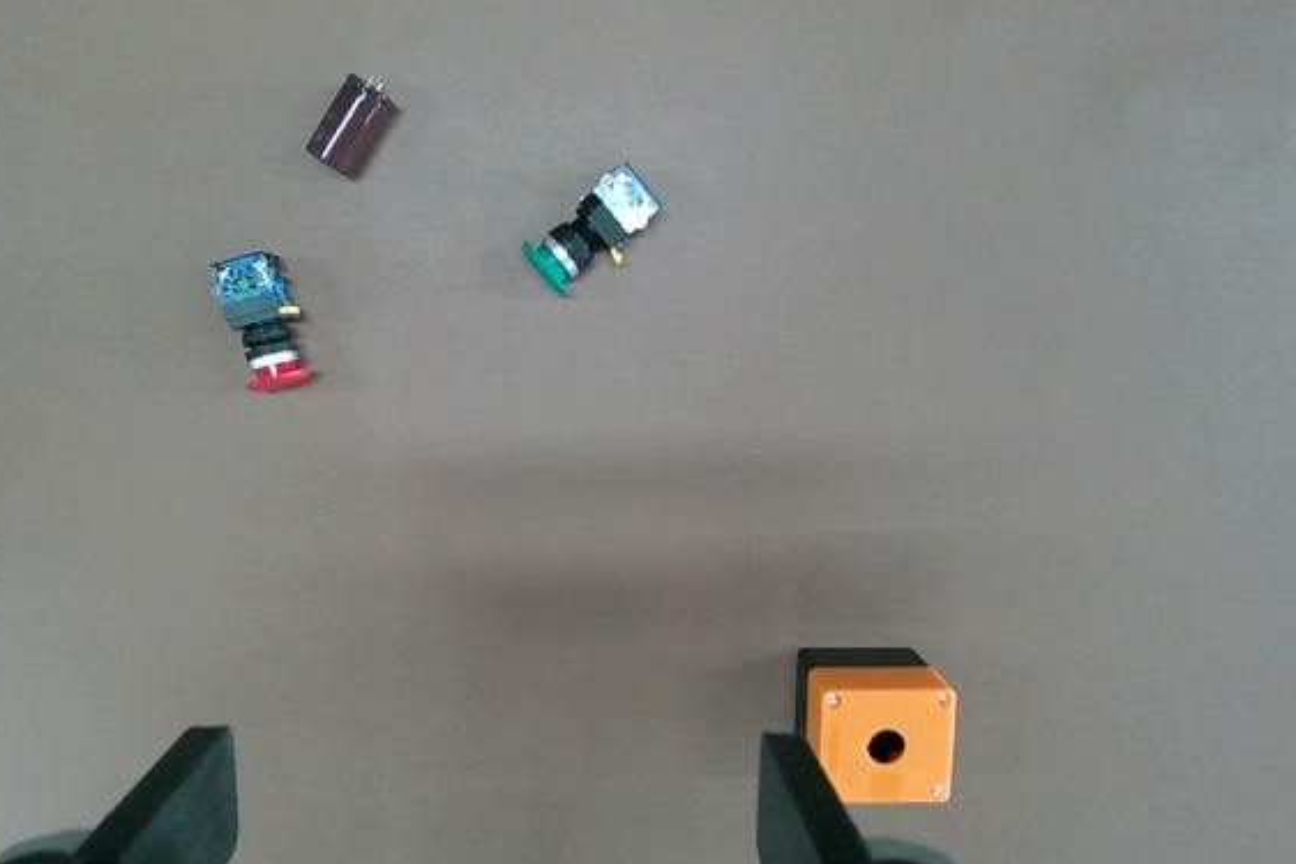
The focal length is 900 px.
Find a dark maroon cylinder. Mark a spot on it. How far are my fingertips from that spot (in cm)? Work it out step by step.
Where the fingertips would meet: pixel (505, 752), depth ≈ 16.4 cm
Dark maroon cylinder: pixel (356, 123), depth ≈ 50.8 cm
Forward = object depth - fingertip depth = 50.8 - 16.4 = 34.4 cm
Right of the fingertips ≈ -10.8 cm
Down from the fingertips ≈ -23.4 cm
Total distance = sqrt(forward^2 + right^2 + down^2) = sqrt(34.4^2 + (-10.8)^2 + (-23.4)^2) = 43.0 cm
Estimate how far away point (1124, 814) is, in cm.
58.3
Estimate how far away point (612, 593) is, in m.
0.569
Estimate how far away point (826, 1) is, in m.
0.512
